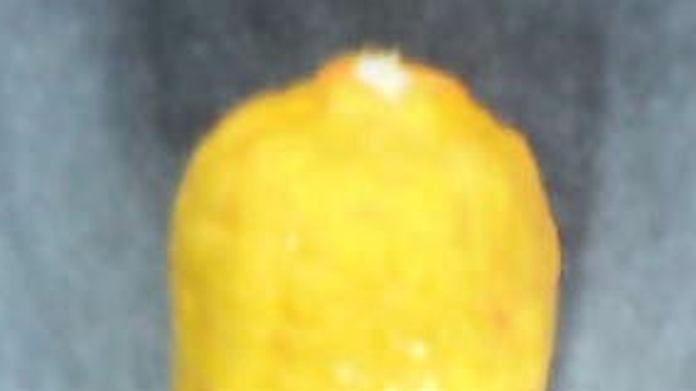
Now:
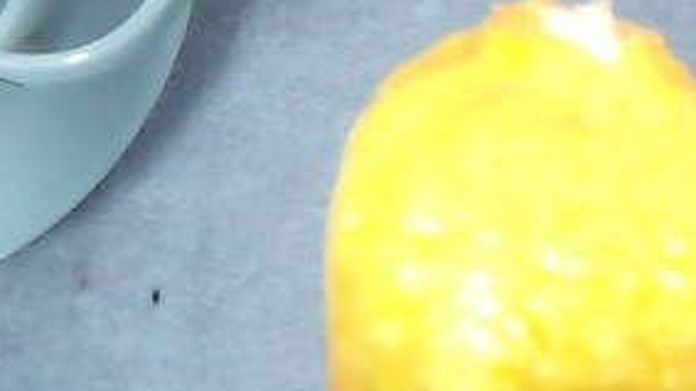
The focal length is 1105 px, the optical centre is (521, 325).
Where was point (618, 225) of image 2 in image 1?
moved
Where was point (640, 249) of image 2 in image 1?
moved
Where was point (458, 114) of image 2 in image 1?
moved
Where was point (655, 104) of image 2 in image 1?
moved
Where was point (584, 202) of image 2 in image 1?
moved
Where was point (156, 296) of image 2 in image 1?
out of view
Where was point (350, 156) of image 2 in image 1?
moved
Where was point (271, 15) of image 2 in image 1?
out of view
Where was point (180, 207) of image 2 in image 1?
out of view
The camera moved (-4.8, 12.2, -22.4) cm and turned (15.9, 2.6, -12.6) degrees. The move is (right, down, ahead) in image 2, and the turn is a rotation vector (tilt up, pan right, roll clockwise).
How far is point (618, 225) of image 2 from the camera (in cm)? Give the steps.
Match in image 1: it moved, so can't triangulate
Depth by eye ~ 8.8 cm
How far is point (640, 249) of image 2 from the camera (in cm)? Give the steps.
Match in image 1: it moved, so can't triangulate
Depth by eye ~ 8.8 cm
